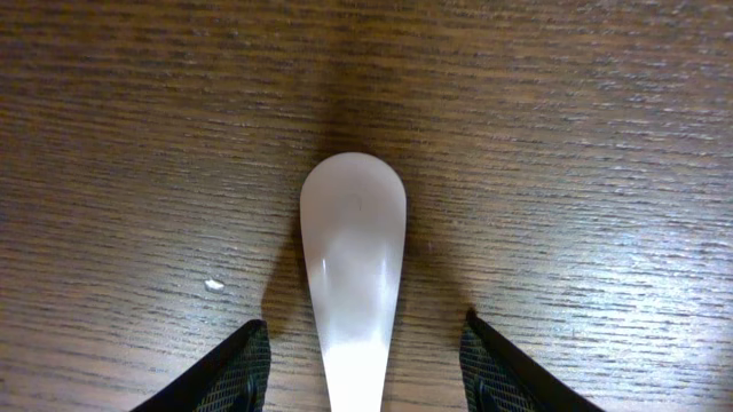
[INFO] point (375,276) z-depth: 82 mm
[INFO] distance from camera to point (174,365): 105 mm
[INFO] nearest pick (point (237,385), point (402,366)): point (237,385)
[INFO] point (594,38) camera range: 68 mm
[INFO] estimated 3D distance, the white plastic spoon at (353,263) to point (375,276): 6 mm
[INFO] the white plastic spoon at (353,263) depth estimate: 80 mm
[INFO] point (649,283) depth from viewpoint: 87 mm
